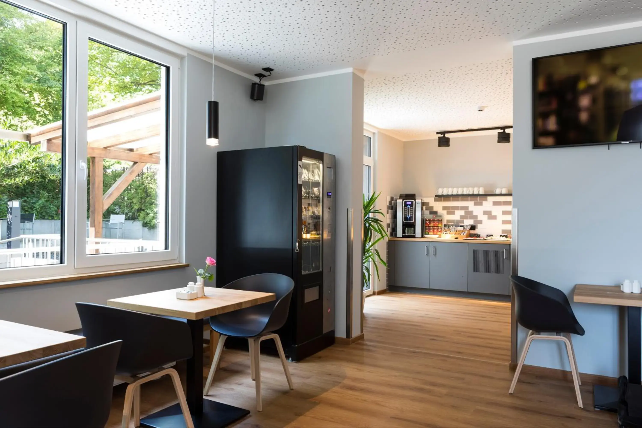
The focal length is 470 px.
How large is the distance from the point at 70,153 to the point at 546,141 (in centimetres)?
377

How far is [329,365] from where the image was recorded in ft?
13.6

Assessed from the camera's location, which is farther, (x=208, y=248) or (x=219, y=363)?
(x=208, y=248)

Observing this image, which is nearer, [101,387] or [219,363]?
[101,387]

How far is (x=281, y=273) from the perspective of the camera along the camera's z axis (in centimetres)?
437

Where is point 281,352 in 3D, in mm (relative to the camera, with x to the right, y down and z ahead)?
(-284, 999, 3375)

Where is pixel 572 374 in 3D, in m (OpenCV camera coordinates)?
(1.83, 1.16, 3.40)

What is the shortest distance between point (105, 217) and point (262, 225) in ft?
4.51

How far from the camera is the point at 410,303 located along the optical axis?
735 cm

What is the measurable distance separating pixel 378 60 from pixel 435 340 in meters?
3.00

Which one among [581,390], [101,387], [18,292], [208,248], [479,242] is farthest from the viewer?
[479,242]

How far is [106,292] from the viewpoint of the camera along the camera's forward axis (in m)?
3.62

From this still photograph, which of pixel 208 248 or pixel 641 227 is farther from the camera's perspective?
pixel 208 248

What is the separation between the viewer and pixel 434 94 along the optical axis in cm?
588

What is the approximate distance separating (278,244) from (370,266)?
155 inches

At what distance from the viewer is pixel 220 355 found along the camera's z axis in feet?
11.8

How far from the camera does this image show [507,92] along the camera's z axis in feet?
19.0

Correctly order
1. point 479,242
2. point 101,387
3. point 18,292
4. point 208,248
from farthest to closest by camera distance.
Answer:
point 479,242, point 208,248, point 18,292, point 101,387

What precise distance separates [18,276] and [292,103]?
10.5 ft

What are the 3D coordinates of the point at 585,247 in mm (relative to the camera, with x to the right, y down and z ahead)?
(2151, 274, 3818)

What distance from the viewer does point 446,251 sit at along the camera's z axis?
7.99 metres

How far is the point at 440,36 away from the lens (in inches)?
158

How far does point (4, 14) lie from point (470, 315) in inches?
236
